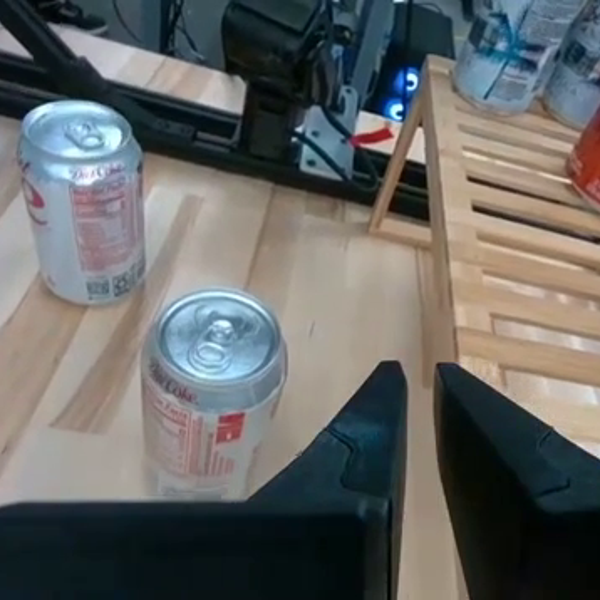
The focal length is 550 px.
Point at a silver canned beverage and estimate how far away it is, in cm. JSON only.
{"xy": [506, 56], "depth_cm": 33.6}
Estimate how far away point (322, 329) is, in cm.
41.6
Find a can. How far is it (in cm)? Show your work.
Position in the image: (212, 362)
Endpoints: (143, 393), (280, 393)
Apparent size = 280 − 143 = 137 px
Real size ≈ 5.8 cm
Depth = focal length × real size / apparent size = 550 × 5.8 / 137 = 23.3 cm
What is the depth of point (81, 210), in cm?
30.6
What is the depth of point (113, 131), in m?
0.312
